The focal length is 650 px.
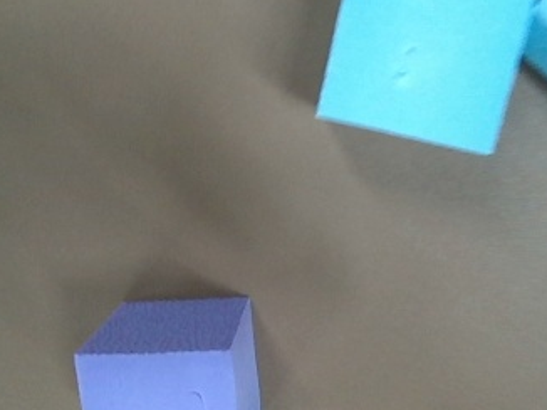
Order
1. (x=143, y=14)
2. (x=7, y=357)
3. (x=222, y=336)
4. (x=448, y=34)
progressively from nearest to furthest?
(x=448, y=34) < (x=222, y=336) < (x=143, y=14) < (x=7, y=357)

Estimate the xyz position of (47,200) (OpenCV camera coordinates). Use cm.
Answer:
(-10.0, -0.2, 29.1)

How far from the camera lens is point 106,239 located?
0.292 metres

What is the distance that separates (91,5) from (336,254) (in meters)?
0.148

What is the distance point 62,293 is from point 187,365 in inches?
3.64

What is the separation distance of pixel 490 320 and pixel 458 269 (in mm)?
28

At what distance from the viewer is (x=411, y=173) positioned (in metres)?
0.276

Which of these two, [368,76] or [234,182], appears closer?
[368,76]

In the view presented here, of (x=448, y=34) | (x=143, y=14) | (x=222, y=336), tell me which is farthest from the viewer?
(x=143, y=14)

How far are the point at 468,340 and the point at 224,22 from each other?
17.4 cm

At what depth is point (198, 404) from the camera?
0.779ft

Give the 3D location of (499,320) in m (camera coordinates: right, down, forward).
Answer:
(0.100, 0.051, 0.285)

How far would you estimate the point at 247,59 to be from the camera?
27.3cm

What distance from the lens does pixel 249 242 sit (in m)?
0.287

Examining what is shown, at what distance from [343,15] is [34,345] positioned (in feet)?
0.679

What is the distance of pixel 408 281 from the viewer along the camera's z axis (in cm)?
28.5

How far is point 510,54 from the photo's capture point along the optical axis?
0.209m

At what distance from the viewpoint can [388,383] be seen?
29.4 cm

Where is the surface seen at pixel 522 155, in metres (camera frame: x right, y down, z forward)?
(0.105, -0.021, 0.271)

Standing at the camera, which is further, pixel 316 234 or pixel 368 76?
pixel 316 234

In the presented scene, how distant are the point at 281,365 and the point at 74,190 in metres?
0.121

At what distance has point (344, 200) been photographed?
0.920 ft

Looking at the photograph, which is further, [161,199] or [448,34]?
[161,199]
